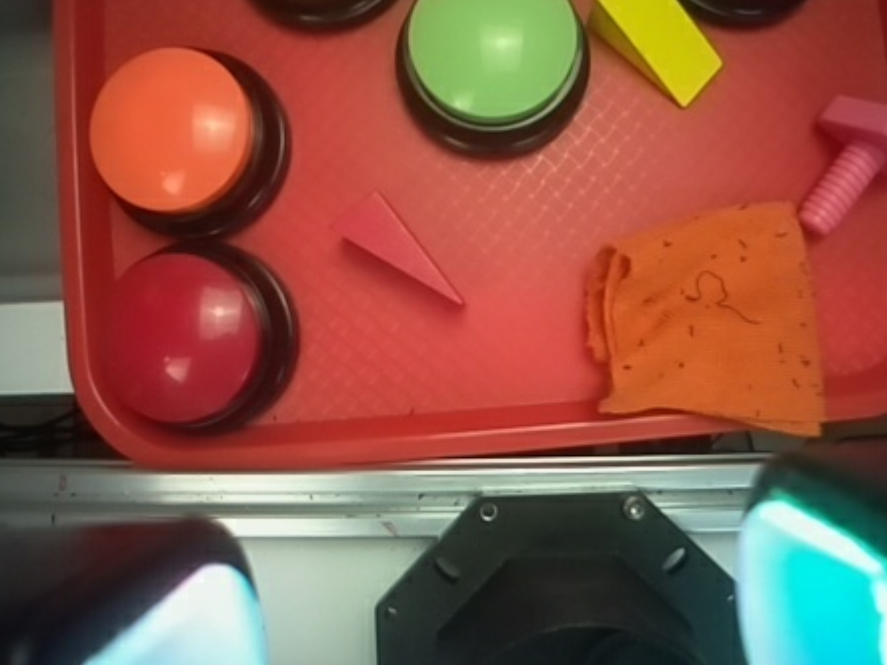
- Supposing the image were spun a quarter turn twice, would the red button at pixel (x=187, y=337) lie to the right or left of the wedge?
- right
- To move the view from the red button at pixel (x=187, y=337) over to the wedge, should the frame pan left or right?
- right
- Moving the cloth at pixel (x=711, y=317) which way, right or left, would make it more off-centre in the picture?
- right
